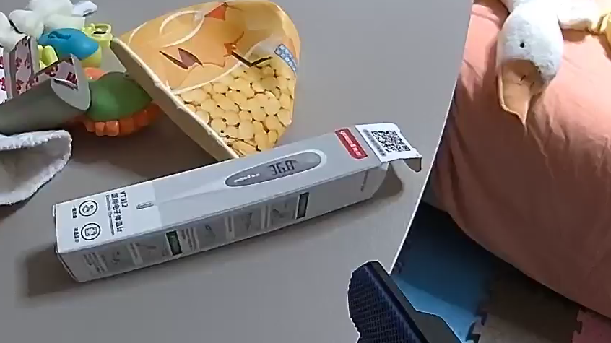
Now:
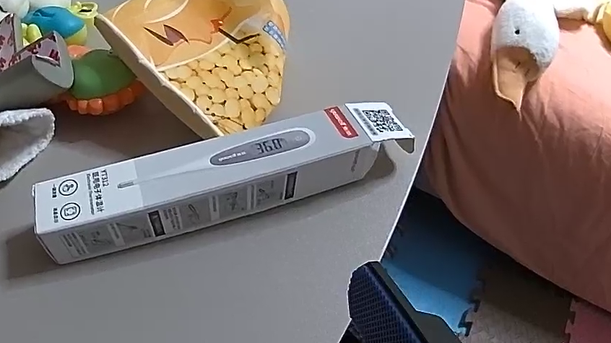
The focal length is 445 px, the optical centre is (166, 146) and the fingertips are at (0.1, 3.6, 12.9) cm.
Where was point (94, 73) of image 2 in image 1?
[111, 95]
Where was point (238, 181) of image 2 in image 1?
[253, 202]
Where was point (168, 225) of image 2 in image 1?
[185, 244]
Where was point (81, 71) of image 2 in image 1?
[98, 94]
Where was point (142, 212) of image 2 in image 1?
[160, 232]
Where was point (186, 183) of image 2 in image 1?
[202, 204]
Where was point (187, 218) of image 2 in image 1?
[203, 237]
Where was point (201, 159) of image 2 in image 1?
[216, 180]
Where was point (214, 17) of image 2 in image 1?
[228, 41]
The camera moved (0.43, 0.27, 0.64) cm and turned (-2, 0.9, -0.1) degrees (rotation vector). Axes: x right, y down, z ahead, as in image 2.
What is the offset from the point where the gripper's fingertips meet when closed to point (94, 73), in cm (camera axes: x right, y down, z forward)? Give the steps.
Match in image 1: (111, 95)
Lens distortion: small
With the camera's turn undone = (111, 95) rotated by (2, -0.9, 0.1) degrees = (104, 79)
Disparity in x = 104 - 94 = 10 px
Pixels from centre = 104 - 166 = -62 px
Depth = (focal length · move right - pixels from centre · move ahead) / disparity = (445 · 0.43 - (-62) · 0.64) / 10 = (191.35 - (-39.68)) / 10 = 231.03 / 10 = 23.1 cm
Right of the camera = (x - centre x) · depth / focal length = (94 - 166) · 23.1 / 445 = -3.7 cm
Down from the camera = (y - centre y) · depth / focal length = (73 - 146) · 23.1 / 445 = -3.8 cm
Offset = (right, down, depth) - fingertips = (-3.7, -3.8, 23.1) - (0.1, 3.6, 12.9) = (-3.8, -7.4, 10.2) cm
Between the fingers? no
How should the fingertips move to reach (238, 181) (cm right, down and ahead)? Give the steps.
Match in image 1: (253, 202)
Lens distortion: small
With the camera's turn undone = (253, 202) rotated by (2, -0.9, 0.1) degrees = (245, 186)
Disparity in x = 245 - 238 = 7 px, too small to triangulate
Estimated depth ≈ 16.7 cm
Right of the camera = (x - centre x) · depth / focal length = (238 - 166) · 16.7 / 445 = 2.7 cm
Down from the camera = (y - centre y) · depth / focal length = (181 - 146) · 16.7 / 445 = 1.3 cm
Offset = (right, down, depth) - fingertips = (2.7, 1.3, 16.7) - (0.1, 3.6, 12.9) = (2.6, -2.3, 3.8) cm
Between the fingers? no
